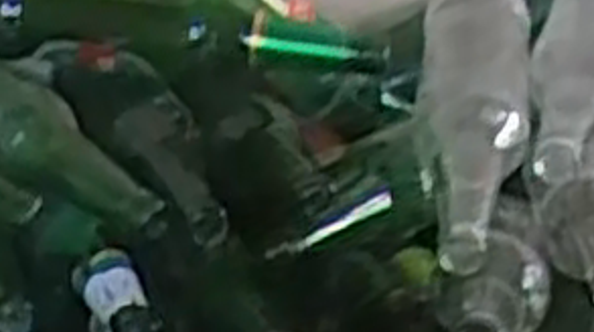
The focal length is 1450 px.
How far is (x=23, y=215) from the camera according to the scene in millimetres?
848

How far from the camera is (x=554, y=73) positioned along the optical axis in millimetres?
936

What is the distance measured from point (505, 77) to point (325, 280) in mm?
195

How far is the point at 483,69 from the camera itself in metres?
0.977

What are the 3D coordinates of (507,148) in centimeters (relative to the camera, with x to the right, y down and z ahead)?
(12.5, -1.1, 88.6)

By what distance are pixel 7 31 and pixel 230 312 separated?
231 millimetres

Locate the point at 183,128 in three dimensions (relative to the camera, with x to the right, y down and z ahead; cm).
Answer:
(-7.2, -2.4, 92.1)

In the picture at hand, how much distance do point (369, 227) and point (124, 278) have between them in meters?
0.163

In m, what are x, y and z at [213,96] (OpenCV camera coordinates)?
(-0.056, -0.048, 0.990)

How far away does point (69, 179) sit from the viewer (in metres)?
0.870

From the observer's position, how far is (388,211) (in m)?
0.926

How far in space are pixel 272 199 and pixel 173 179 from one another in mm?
77

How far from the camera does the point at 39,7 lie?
3.036 ft

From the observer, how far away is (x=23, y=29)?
92.5 centimetres

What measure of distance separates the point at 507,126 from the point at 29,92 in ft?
0.951

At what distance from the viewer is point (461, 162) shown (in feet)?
2.888

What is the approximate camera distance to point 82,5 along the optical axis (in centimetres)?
92.6

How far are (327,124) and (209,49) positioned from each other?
0.124m
